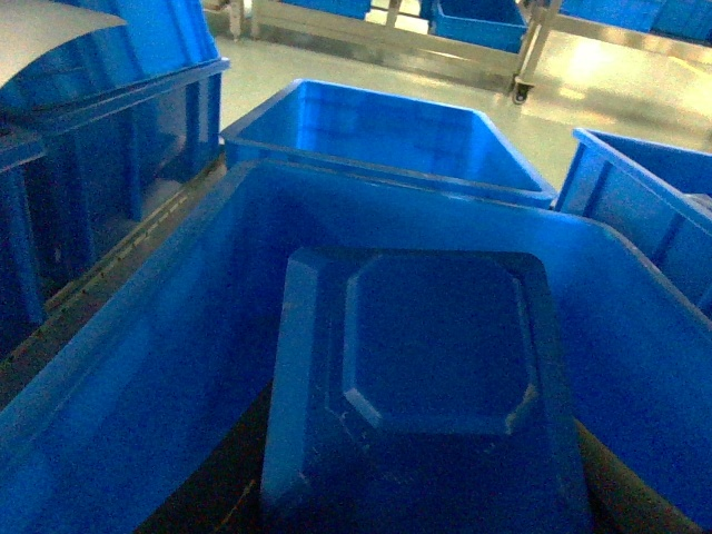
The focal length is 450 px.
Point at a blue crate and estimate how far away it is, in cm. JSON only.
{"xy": [317, 122], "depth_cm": 77.9}
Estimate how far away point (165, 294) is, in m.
0.213
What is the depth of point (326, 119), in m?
0.777
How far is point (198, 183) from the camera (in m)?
0.679
